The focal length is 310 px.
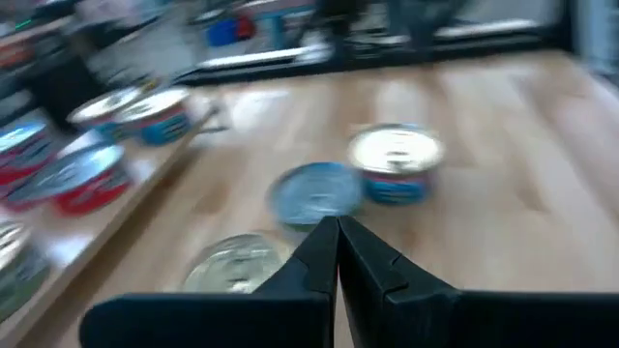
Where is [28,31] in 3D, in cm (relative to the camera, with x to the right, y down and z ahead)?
(-270.1, -139.1, 296.6)

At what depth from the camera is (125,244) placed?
0.329 m

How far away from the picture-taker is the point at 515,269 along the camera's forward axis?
9.06 inches

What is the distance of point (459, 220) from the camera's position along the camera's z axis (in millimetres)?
274

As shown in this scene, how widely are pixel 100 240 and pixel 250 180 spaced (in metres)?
0.162

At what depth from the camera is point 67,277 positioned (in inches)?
10.03

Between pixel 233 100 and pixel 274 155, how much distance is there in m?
0.232

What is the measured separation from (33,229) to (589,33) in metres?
0.721

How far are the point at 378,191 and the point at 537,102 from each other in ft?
0.885

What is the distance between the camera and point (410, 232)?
274mm

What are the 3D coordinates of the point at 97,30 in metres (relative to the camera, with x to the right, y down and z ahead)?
(-2.582, -1.768, 3.733)

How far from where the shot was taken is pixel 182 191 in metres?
0.386

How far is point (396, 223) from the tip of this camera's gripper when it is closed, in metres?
0.189

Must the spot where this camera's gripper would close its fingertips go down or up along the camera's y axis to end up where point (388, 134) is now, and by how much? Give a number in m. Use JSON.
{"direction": "up", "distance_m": 0.064}

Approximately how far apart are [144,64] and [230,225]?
4.707 meters

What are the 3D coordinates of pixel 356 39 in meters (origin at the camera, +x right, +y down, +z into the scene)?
(0.083, -0.254, 0.575)

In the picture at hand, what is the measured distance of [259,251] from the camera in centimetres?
28.8

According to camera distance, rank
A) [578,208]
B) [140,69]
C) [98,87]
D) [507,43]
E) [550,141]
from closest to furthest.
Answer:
[578,208] < [550,141] < [507,43] < [98,87] < [140,69]

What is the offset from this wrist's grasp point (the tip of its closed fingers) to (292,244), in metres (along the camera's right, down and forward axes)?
(-0.028, 0.043, 0.180)

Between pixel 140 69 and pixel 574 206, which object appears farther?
pixel 140 69

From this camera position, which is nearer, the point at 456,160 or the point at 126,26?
the point at 456,160

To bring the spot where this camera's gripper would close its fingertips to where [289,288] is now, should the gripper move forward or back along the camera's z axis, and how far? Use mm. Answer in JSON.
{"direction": "back", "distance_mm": 51}

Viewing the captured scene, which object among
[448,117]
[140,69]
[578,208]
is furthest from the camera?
[140,69]

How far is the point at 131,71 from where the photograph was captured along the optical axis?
405.5cm

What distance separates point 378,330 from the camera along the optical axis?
0.210 feet

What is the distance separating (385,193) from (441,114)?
0.620 ft

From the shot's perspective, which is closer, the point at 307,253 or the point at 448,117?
the point at 307,253
